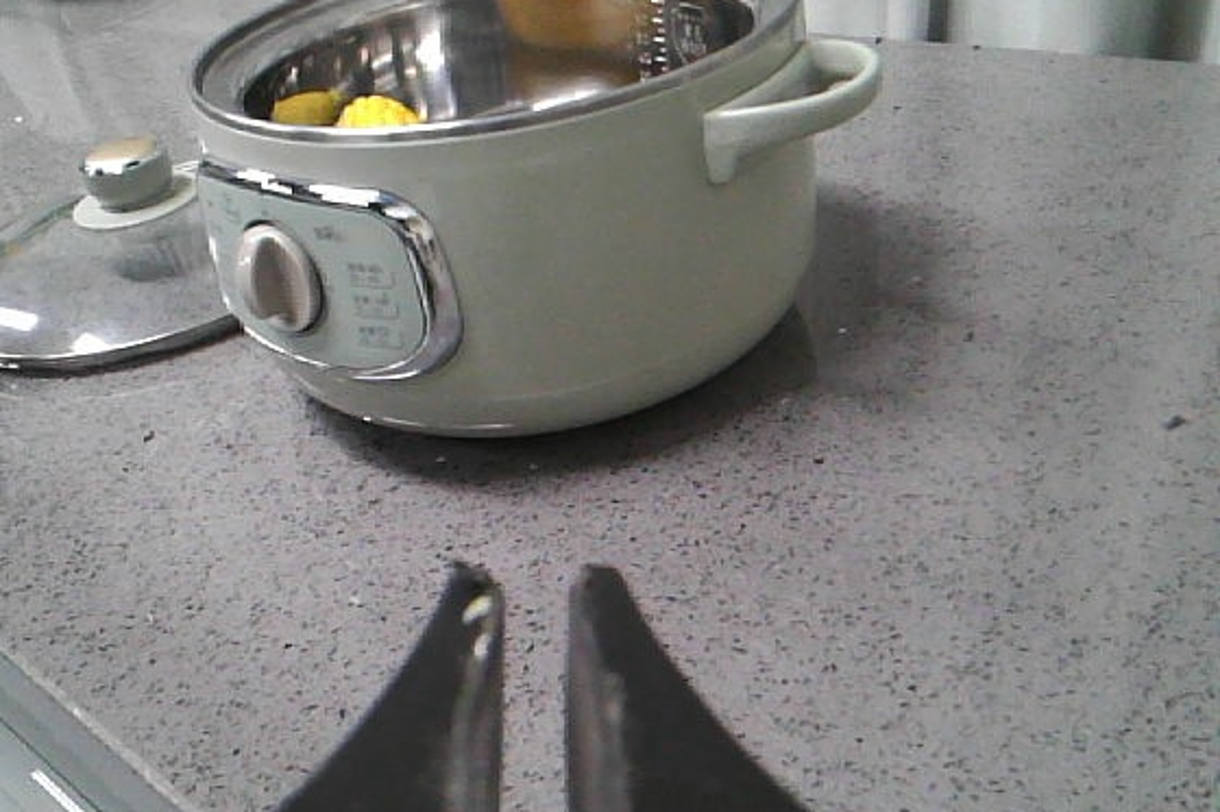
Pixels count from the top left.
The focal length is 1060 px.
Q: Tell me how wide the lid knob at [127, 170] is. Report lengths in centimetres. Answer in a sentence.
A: In reality, the lid knob at [127, 170] is 4.3 cm wide.
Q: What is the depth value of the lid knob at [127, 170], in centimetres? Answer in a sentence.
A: The camera sees the lid knob at [127, 170] at a depth of 56.4 cm.
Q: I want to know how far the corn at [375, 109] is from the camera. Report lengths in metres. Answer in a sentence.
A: Looking through the camera, the corn at [375, 109] is about 0.482 m away.
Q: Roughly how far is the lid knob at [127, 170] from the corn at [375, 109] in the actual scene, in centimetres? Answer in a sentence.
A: The real-world distance between the lid knob at [127, 170] and the corn at [375, 109] is approximately 16.4 cm.
